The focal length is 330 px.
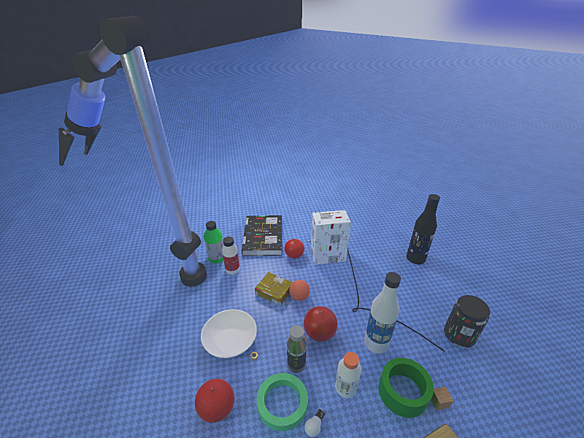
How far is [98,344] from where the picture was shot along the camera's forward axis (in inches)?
32.24

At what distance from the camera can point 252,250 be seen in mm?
1059

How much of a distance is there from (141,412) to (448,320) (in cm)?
72.3

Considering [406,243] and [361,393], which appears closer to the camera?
[361,393]

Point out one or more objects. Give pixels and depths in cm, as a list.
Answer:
- bottle (230,256): 96.1 cm

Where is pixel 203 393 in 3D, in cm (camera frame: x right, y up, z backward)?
(-17.4, -34.3, -65.4)

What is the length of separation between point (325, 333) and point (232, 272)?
35.6 cm

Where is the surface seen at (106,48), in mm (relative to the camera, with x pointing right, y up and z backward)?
(-350, 322, -629)

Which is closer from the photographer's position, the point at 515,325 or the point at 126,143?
the point at 515,325

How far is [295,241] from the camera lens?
1.035 m

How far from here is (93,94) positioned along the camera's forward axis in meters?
0.739

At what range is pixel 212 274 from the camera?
1004mm

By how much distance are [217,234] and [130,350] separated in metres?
0.369

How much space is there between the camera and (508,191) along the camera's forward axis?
4.516ft

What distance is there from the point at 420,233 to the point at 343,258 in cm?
23.7

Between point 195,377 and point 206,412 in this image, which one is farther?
point 195,377

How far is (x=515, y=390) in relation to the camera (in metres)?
0.726

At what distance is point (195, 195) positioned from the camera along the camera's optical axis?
1359mm
